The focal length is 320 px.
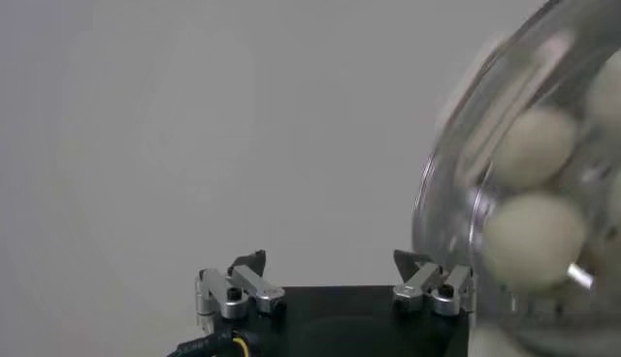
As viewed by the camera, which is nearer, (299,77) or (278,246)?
(299,77)

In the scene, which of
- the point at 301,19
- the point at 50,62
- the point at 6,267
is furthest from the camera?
the point at 6,267

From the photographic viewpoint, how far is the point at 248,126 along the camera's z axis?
0.555 metres

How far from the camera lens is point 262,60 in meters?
0.528

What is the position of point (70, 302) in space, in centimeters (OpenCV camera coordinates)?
(-49.0, 24.1, 64.6)

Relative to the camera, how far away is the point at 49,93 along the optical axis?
56.4cm

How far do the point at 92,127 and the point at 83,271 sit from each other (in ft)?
0.940

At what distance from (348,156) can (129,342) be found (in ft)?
1.941

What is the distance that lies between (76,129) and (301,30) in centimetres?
44.0

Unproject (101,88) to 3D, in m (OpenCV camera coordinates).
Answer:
(-0.368, -0.167, 0.558)

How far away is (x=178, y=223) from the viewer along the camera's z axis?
0.602 meters

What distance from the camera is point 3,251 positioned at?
24.76 inches

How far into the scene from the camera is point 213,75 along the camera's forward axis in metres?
0.540

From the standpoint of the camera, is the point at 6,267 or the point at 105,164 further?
the point at 6,267

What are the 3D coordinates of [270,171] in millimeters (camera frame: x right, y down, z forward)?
(-72, -22, 572)

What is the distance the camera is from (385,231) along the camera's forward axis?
589 millimetres

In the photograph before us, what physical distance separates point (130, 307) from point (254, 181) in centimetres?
37.1

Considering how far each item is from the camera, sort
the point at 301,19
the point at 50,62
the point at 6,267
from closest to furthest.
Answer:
the point at 301,19 < the point at 50,62 < the point at 6,267

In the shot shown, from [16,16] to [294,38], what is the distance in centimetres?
47.7

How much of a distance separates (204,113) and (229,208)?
0.173 m

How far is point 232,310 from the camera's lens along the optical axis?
151 millimetres

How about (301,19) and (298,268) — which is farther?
(298,268)

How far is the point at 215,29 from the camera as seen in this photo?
0.527 m
